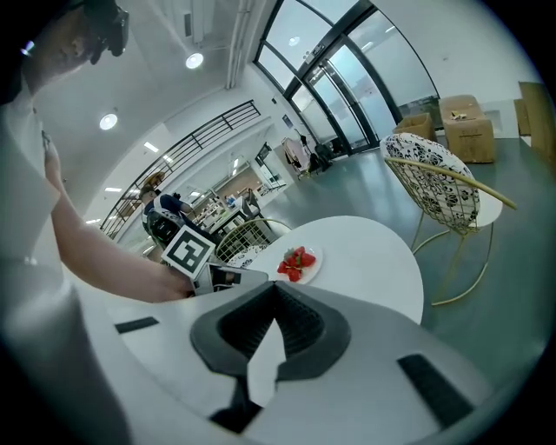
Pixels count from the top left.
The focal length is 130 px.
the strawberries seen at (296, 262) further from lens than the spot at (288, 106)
no
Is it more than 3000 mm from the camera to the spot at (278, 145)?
yes
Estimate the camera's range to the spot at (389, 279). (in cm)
16 cm
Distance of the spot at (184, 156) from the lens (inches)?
147 in
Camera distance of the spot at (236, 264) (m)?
0.72 m
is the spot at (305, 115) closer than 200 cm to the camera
no
